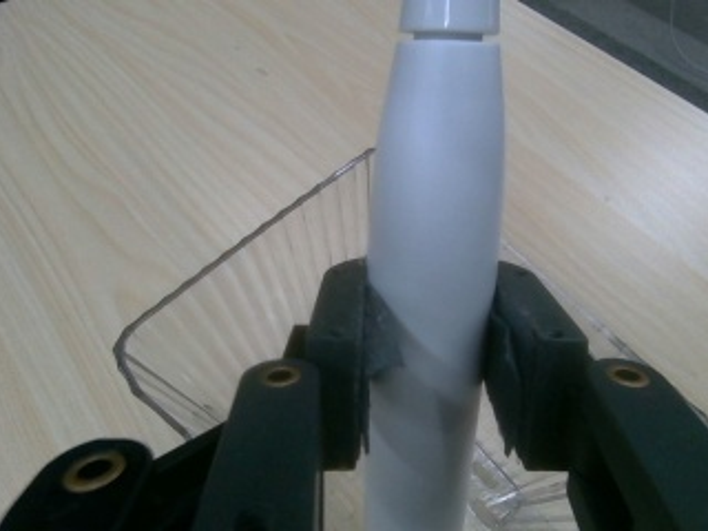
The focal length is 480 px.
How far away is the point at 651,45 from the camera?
118.8 centimetres

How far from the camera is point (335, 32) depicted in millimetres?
343

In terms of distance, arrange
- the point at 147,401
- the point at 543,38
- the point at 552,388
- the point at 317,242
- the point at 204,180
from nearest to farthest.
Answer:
the point at 552,388
the point at 147,401
the point at 317,242
the point at 204,180
the point at 543,38

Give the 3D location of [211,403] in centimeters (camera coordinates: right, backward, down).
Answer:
(-6.3, -21.5, 6.1)

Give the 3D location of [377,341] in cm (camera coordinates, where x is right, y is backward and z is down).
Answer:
(0.4, -8.9, 1.4)

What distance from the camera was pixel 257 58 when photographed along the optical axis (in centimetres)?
33.1

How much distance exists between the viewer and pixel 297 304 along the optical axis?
0.778ft

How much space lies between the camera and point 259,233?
0.846 feet

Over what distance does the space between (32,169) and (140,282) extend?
0.107 metres

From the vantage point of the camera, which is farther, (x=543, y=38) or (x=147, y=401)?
(x=543, y=38)

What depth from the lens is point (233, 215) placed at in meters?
0.266

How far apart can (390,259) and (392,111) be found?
26mm

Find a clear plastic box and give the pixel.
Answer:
(244,299)

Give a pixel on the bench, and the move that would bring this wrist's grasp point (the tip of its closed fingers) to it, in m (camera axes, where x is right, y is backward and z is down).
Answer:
(78, 167), offset (-0.173, -0.173, -0.063)

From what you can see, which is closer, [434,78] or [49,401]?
[434,78]

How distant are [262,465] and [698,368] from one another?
23.8 centimetres

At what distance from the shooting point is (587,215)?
26.0 centimetres

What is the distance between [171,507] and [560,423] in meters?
0.057

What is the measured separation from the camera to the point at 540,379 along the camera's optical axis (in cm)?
7.2

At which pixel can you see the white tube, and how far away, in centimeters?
[434,200], 8.2 centimeters
